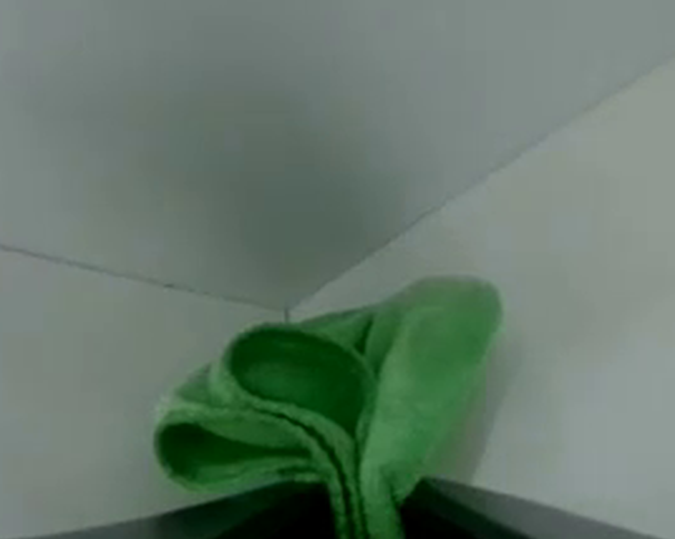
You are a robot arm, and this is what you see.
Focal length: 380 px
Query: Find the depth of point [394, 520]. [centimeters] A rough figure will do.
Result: 9 centimeters
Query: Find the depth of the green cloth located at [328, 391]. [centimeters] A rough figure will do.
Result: 10 centimeters
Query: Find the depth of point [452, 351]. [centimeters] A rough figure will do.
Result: 10 centimeters
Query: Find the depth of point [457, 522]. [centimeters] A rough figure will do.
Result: 7 centimeters
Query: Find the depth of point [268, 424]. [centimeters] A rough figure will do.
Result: 10 centimeters
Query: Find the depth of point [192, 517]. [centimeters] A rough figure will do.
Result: 7 centimeters
